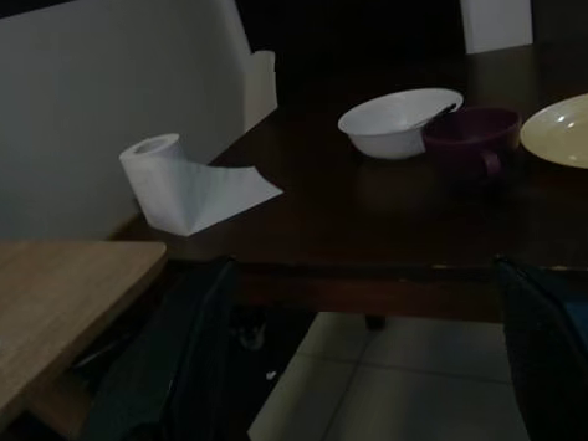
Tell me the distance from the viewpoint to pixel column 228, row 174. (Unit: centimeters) roughly 66.1cm
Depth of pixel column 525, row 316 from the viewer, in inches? roughly 3.6in
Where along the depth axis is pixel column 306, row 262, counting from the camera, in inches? roughly 18.0in
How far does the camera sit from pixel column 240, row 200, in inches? roughly 24.2in
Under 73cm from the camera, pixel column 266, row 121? no
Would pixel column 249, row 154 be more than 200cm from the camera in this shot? no
